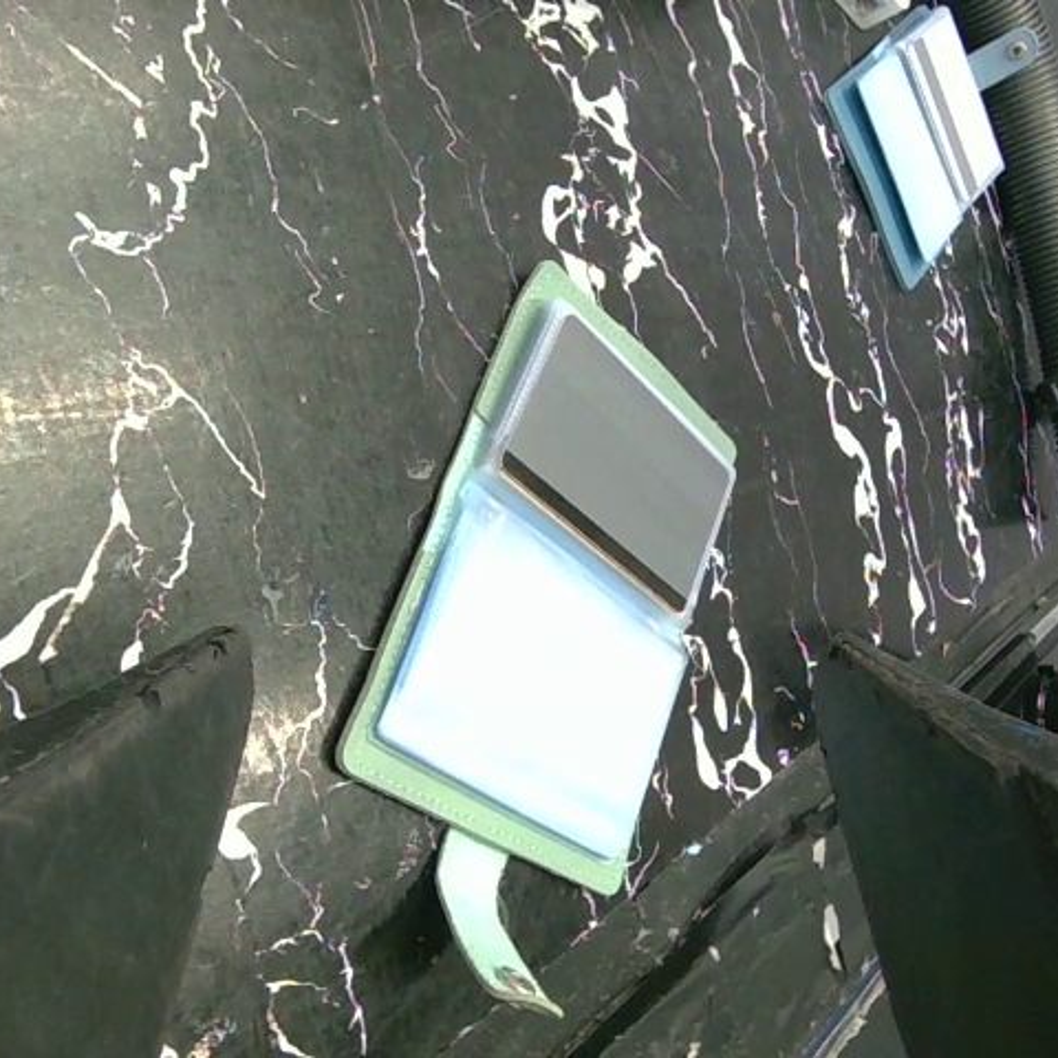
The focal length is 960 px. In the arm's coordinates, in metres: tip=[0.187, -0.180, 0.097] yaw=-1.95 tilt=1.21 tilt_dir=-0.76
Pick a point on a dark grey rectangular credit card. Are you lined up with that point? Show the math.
Dark grey rectangular credit card: pixel (611, 457)
Where the gripper would land if lowered vertically: (251, 667)
Gap right in the image ~ 0.104 m
Gap up in the image ~ 0.066 m
Image right, in the arm's axes = (cos(yaw), sin(yaw)) = (cos(-1.95), sin(-1.95)) = (-0.370, -0.929)
Image up, in the arm's axes = (-sin(yaw), cos(yaw)) = (0.929, -0.370)
Move = gap right * image right + gap up * image up = 0.104 * (-0.370, -0.929) + 0.066 * (0.929, -0.370) = (0.023, -0.121) m
Target = tip + move = (0.187, -0.180) + (0.023, -0.121) = (0.210, -0.301) m
Distance to move = sqrt(0.023**2 + (-0.121)**2) = 0.123 m
Lined up (within 0.02 m)? 0.123 >= 0.02, so no
